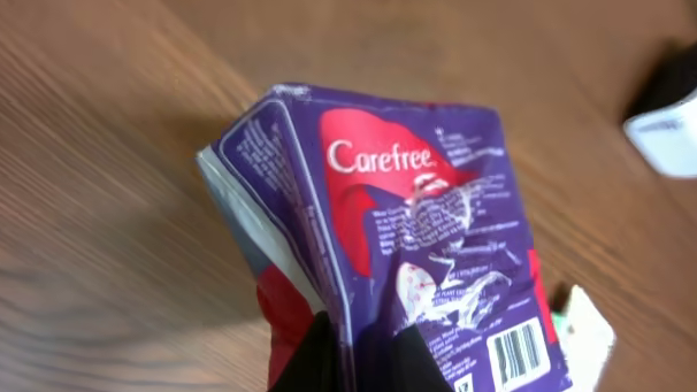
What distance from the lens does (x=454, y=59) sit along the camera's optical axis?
11.68 inches

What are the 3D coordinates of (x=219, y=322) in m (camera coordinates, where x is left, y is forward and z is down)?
(0.085, 0.245, 0.083)

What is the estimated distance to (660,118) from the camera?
32.7cm

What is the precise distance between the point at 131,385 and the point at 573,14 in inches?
17.87

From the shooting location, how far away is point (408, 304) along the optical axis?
0.091m

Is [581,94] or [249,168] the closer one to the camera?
[249,168]

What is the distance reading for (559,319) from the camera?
12.36 inches

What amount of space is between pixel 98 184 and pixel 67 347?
98 millimetres

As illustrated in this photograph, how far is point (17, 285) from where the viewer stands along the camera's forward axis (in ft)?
0.687

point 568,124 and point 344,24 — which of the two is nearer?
point 344,24

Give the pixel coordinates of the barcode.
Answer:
[520, 354]

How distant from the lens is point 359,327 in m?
0.080

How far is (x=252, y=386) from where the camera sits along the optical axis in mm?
253

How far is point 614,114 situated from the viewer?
1.167ft

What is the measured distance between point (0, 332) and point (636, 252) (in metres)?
0.513

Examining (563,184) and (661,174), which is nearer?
(563,184)

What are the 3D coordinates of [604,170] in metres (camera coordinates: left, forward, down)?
(-0.245, 0.353, -0.024)

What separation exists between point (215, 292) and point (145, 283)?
0.042 m
